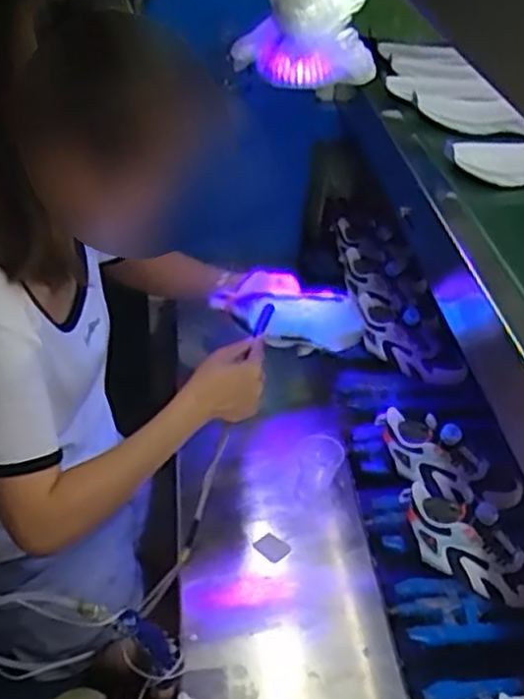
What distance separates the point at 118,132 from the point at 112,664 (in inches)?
28.50

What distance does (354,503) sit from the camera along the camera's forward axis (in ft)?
2.976

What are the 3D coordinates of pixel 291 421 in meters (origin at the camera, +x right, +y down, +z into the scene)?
(0.042, 0.101, 1.022)

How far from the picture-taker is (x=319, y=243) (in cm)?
135.1

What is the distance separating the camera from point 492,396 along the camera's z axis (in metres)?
0.935

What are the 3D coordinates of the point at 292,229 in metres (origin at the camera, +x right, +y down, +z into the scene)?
(0.055, -0.210, 1.315)

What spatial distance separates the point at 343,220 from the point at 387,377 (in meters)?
0.331

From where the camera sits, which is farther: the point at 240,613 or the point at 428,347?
the point at 428,347

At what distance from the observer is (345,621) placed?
0.789 meters

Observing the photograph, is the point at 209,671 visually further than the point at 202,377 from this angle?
No

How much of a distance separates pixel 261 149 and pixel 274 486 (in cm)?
50.9

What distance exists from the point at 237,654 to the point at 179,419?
0.254 metres

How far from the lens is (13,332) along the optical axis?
0.729 m

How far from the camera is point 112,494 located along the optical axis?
0.786 meters

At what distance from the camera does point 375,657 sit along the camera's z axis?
757 millimetres

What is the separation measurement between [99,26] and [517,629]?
85.4 cm

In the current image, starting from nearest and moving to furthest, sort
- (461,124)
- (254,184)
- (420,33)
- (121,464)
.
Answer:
(121,464) → (461,124) → (420,33) → (254,184)

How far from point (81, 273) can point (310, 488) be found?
0.389 meters

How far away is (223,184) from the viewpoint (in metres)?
1.180

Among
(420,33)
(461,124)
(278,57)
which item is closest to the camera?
(278,57)

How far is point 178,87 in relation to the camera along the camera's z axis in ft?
3.252

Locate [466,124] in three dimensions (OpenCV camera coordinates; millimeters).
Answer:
(250, -274, 899)

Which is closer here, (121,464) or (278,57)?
(278,57)
